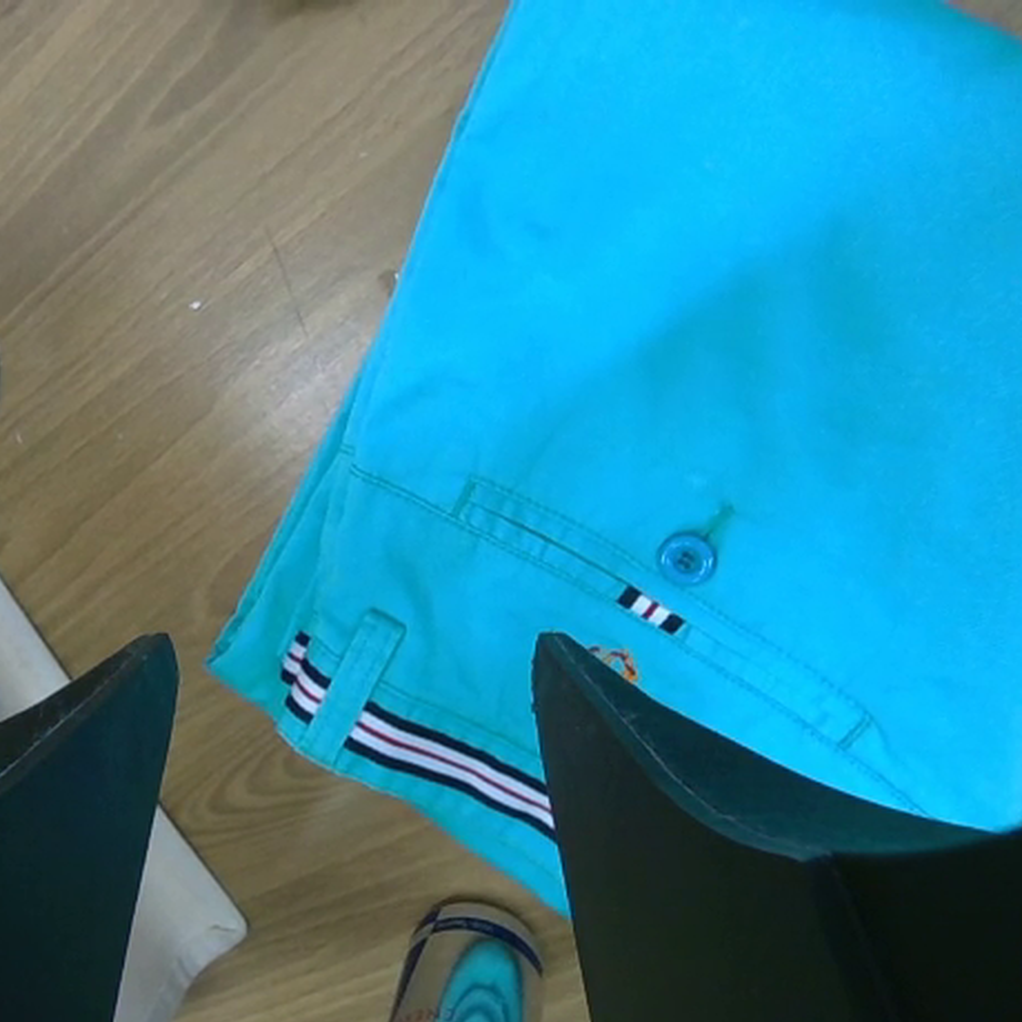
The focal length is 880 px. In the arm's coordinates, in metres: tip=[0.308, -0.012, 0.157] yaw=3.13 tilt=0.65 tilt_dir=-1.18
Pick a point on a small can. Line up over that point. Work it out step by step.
Small can: pixel (472, 978)
Going straight down, the gripper lands at: (477, 499)
Error right in the image ≈ 0.001 m
Error up in the image ≈ -0.175 m
Image right, in the arm's axes = (cos(yaw), sin(yaw)) = (cos(3.13), sin(3.13)) = (-1.000, 0.012)
Image up, in the arm's axes = (-sin(yaw), cos(yaw)) = (-0.012, -1.000)
Move = error right × image right + error up × image up = 0.001 × (-1.000, 0.012) + (-0.175) × (-0.012, -1.000) = (0.001, 0.175) m
Target = tip + move = (0.308, -0.012) + (0.001, 0.175) = (0.309, 0.163) m
Distance to move = √(0.001² + 0.175²) = 0.175 m
Lined up before moving (within 0.02 m)? 0.175 ≥ 0.02, so no
